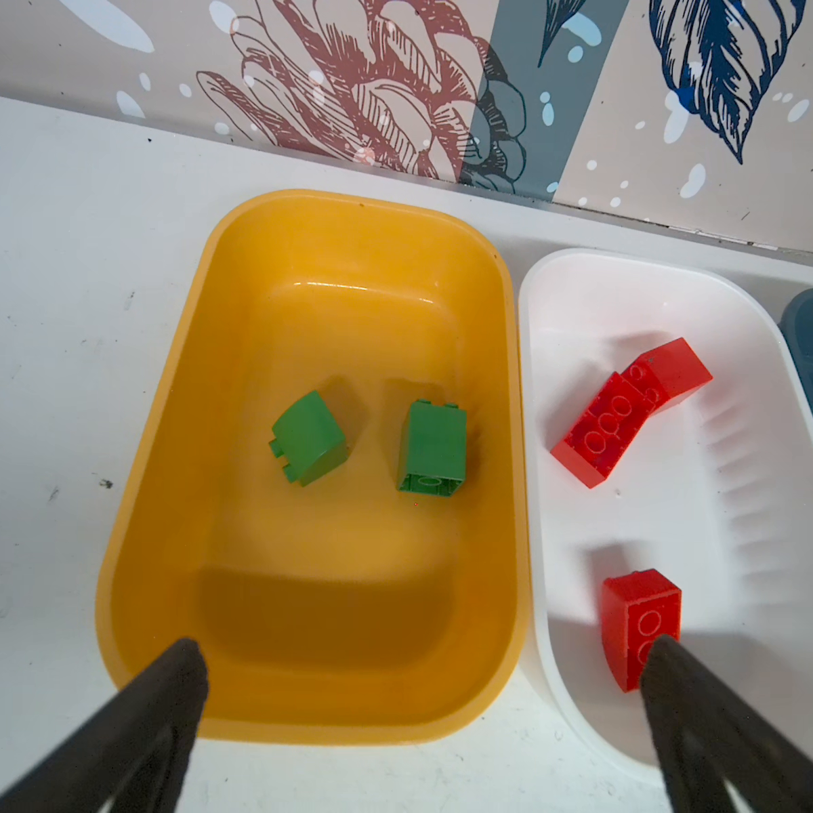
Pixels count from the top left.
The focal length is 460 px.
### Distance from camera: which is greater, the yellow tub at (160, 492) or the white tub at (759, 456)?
It's the white tub.

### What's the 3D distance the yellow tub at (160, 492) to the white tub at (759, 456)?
That's roughly 31.8 cm.

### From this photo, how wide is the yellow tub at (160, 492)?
Roughly 16.3 cm.

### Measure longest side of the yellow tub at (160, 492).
close to 24.4 cm

